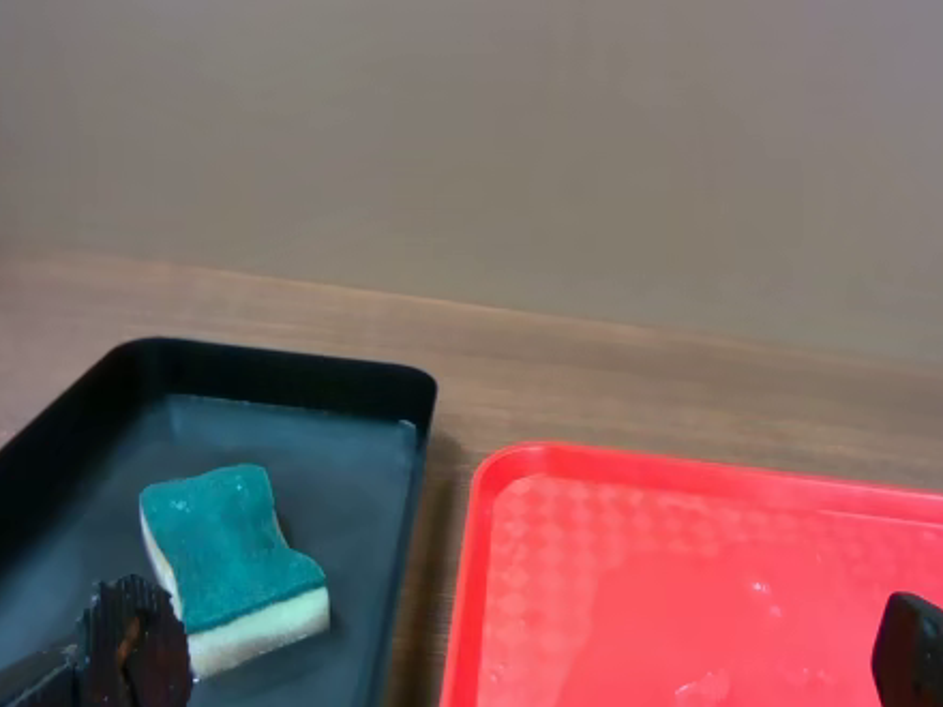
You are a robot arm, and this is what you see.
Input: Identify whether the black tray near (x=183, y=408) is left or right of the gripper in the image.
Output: Left.
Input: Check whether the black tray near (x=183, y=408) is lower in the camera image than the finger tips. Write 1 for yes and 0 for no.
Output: 0.
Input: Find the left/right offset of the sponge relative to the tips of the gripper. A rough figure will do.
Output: Left 11 cm.
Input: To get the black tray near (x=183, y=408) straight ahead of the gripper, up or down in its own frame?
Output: Down.
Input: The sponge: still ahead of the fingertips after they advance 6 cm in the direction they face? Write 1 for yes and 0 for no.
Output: 1
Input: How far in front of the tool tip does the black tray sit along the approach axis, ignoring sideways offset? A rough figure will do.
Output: About 29 cm.
